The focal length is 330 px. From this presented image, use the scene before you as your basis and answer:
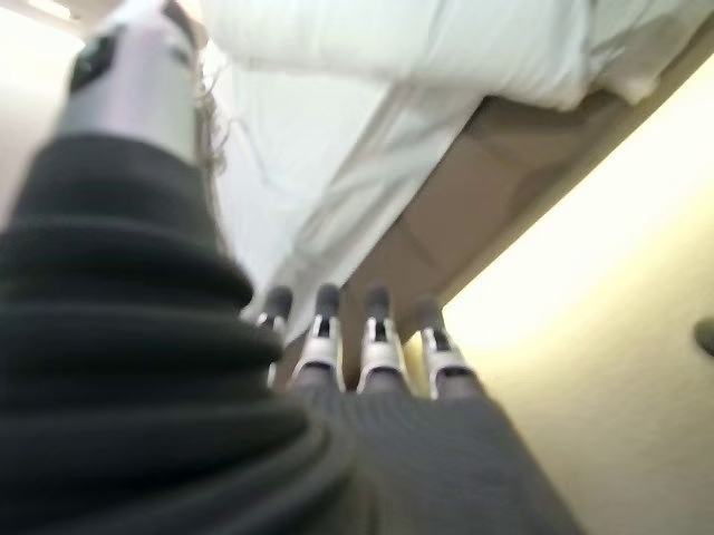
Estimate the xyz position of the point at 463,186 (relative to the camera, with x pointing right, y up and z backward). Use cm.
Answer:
(24.1, 15.0, -58.6)

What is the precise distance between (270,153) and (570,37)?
2.016ft

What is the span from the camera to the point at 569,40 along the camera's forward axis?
1.192ft

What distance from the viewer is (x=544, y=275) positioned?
26.35 inches

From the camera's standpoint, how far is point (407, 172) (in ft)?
1.97

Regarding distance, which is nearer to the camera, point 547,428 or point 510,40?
point 510,40

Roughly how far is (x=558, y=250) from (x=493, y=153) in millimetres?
261

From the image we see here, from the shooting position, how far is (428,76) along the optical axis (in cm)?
43.9

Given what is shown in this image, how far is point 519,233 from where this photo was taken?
55.7 cm

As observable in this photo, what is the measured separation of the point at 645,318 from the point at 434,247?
360 millimetres

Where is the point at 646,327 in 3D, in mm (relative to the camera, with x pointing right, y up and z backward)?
(533, -93, -548)

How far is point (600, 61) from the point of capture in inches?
15.51

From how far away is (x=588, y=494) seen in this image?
0.58m

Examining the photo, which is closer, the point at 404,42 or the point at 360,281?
the point at 404,42

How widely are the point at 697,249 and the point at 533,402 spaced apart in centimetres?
37.5

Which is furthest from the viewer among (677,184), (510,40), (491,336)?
(491,336)

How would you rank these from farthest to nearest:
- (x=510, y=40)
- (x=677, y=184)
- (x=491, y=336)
(x=491, y=336)
(x=677, y=184)
(x=510, y=40)

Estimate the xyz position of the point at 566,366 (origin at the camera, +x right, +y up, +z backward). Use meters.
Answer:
(0.453, -0.179, -0.628)

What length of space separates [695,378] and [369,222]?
0.58m

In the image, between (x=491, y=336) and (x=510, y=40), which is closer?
(x=510, y=40)

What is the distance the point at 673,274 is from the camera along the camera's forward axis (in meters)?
0.53

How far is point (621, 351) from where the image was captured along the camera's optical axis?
1.873 feet

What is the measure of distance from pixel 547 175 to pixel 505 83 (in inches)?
6.57
